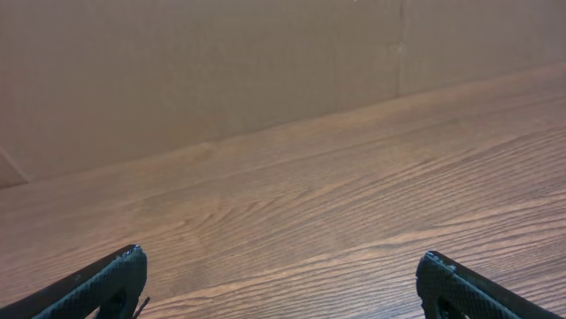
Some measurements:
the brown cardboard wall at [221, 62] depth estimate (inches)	21.4
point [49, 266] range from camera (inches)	14.4
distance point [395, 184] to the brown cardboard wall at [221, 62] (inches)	15.0
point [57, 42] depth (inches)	18.9
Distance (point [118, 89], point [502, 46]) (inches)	32.3
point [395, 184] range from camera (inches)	15.3
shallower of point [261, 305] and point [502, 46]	point [261, 305]
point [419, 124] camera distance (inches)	20.6
